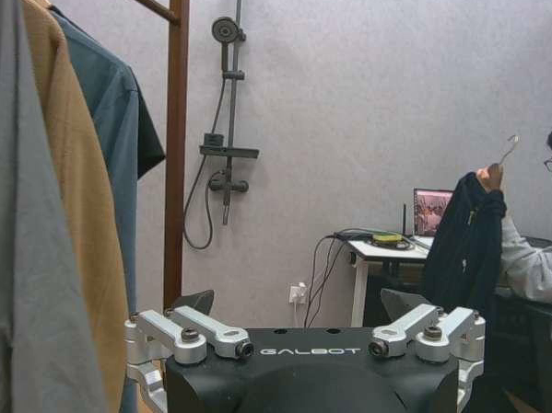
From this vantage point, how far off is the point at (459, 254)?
It's 44.3 in away.
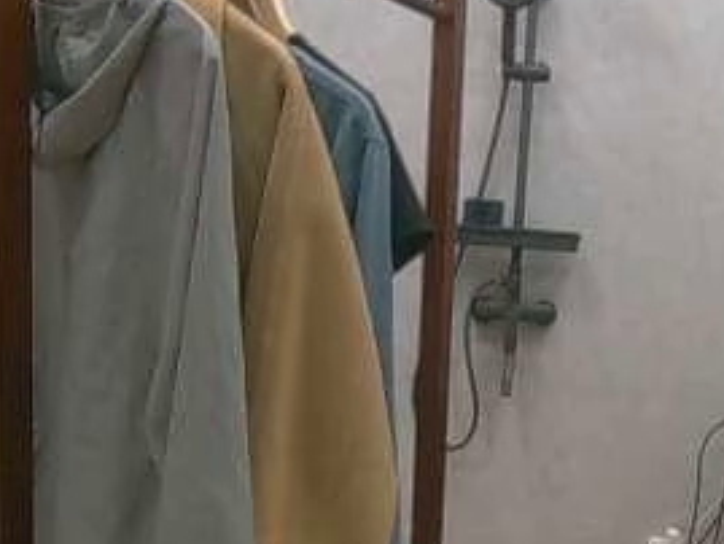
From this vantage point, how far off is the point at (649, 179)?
It's 93.4 in away.
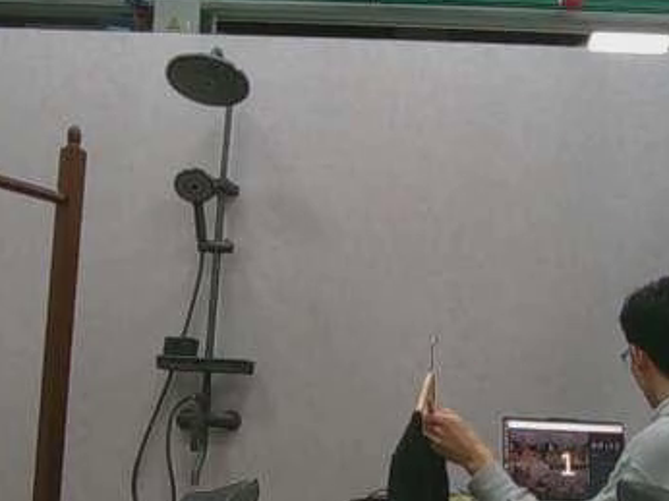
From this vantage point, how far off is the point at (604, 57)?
It's 93.9 in away.
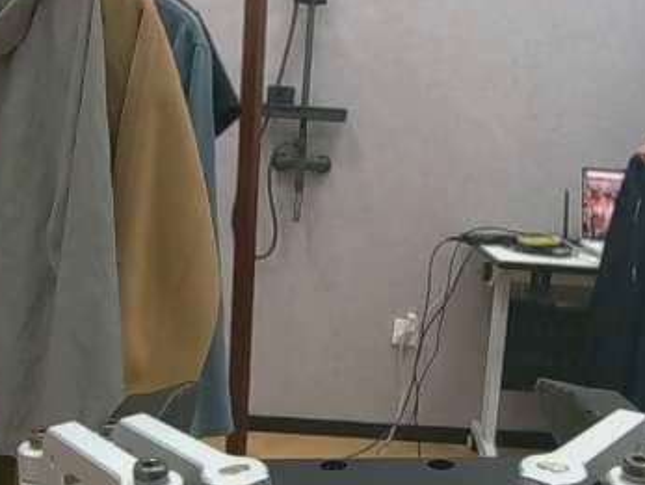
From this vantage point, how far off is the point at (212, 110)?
It's 41.0 in away.
